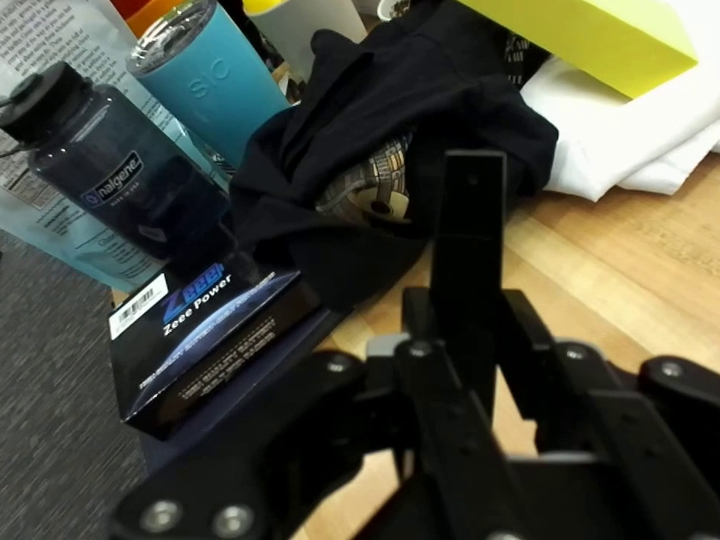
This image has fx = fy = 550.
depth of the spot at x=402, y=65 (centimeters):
39.2
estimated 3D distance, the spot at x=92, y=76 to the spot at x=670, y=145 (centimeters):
46.2
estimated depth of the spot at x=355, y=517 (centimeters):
33.3
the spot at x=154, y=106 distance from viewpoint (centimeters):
53.6
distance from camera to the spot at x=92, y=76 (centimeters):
49.0
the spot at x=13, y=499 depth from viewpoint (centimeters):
229.7
